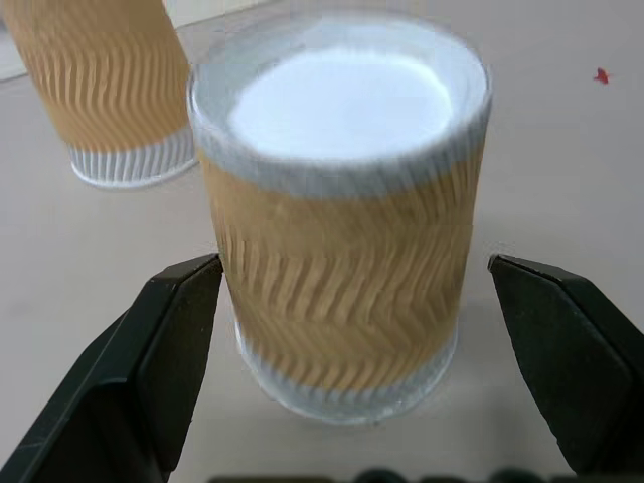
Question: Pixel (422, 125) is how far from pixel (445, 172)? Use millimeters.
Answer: 10 mm

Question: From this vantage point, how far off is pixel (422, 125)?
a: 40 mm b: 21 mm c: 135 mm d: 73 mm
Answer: d

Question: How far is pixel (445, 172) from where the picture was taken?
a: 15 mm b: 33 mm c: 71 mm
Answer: c

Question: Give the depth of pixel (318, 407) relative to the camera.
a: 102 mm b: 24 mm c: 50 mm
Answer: a

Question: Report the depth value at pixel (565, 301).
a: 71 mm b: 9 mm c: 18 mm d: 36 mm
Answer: a

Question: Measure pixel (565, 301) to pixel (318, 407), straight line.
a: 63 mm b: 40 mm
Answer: a

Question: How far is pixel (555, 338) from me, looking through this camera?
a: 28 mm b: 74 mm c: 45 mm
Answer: b

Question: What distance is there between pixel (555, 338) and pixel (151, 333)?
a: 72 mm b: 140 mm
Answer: a

